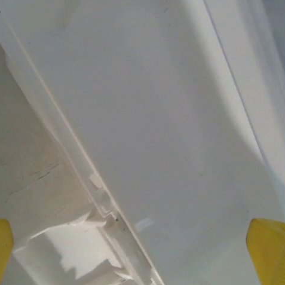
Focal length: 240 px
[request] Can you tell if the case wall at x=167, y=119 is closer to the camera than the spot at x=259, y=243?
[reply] no
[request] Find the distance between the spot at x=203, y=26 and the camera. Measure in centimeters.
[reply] In camera coordinates, the spot at x=203, y=26 has a depth of 21.9 cm.
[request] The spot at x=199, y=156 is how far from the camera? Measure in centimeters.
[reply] The spot at x=199, y=156 is at a depth of 22.0 cm.
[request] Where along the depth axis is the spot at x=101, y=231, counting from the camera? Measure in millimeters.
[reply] The distance between the lens and the spot at x=101, y=231 is 173 mm.
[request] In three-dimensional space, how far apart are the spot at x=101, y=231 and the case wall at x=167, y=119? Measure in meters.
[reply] In the real scene, the spot at x=101, y=231 and the case wall at x=167, y=119 are separated by 0.105 m, point to point.
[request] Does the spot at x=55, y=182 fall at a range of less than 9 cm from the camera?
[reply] no
